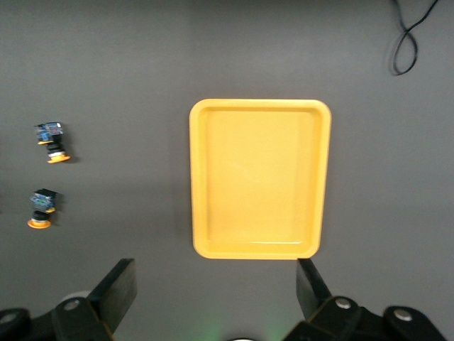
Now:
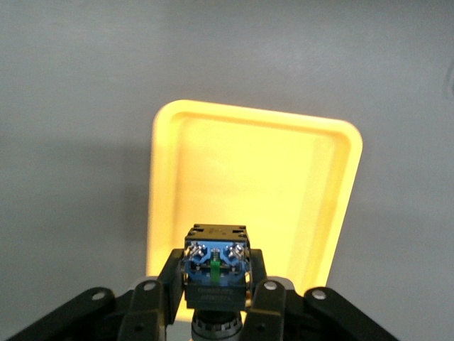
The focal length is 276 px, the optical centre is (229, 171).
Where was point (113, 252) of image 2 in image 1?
[165, 216]
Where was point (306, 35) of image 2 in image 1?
[282, 46]
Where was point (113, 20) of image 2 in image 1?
[155, 54]
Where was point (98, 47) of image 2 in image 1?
[147, 73]
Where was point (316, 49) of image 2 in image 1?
[290, 54]
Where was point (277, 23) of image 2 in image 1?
[262, 41]
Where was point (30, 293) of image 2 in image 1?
[109, 254]
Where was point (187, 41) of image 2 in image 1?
[204, 61]
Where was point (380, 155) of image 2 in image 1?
[347, 121]
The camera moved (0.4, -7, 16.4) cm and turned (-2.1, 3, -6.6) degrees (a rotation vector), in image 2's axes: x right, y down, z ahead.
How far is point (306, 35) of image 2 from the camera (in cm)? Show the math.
Match in image 1: (282, 46)
Lens distortion: small
Without the rotation = (282, 46) rotated by (2.1, -3, 6.6) degrees = (283, 41)
Parallax in x = 283 - 306 = -23 px
Pixels from centre = 283 - 229 = 54 px
Depth = (focal length * move right - pixels from centre * move ahead) / parallax = (276 * 0.4 - 54 * 16.4) / (-23) = (110.4 - 885.6) / (-23) = -775.2 / (-23) = 33.7 cm
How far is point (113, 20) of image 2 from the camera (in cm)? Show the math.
Match in image 1: (155, 54)
Lens distortion: small
Without the rotation = (155, 54) rotated by (2.1, -3, 6.6) degrees = (153, 31)
Parallax in x = 153 - 113 = 40 px
Pixels from centre = 153 - 229 = -76 px
Depth = (focal length * move right - pixels from centre * move ahead) / parallax = (276 * 0.4 - (-76) * 16.4) / 40 = (110.4 - (-1246.4)) / 40 = 1356.8 / 40 = 33.9 cm
